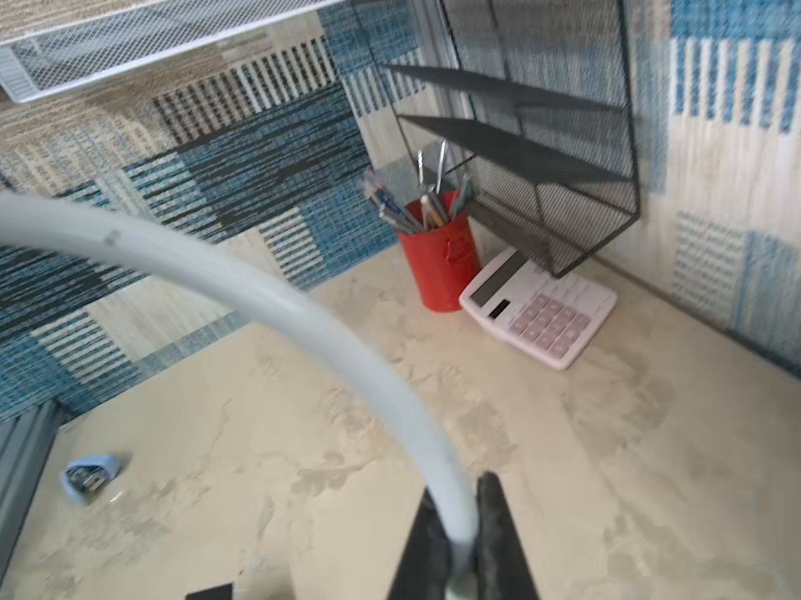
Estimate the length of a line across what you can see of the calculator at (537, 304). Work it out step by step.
Real size: about 14.9 cm
Edges: (479, 273), (593, 335)
Size in pixels = sqrt((593 - 479)^2 + (335 - 273)^2) = 130 px
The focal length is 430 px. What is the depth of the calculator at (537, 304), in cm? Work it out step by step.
Depth = focal length * real size / size in pixels = 430 * 14.9 / 130 = 49.3 cm
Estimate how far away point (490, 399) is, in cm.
43.7
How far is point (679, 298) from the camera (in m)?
0.480
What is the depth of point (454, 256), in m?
0.514
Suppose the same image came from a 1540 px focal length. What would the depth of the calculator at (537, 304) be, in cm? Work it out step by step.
Depth = focal length * real size / size in pixels = 1540 * 14.9 / 130 = 176.5 cm
